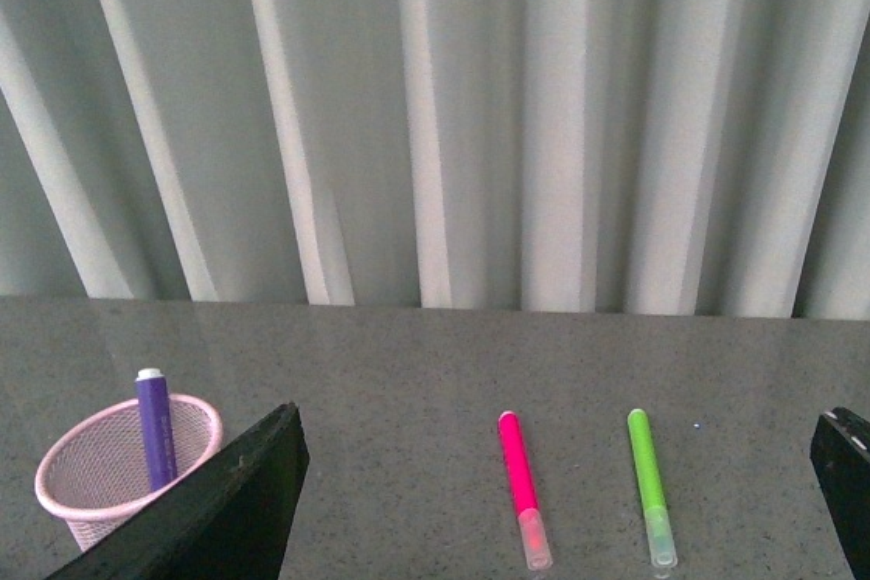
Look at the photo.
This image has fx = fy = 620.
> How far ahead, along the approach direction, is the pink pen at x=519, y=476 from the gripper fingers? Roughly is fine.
0.23 meters
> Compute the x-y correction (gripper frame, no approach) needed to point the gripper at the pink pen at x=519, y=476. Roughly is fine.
right 0.01 meters, down 0.26 meters
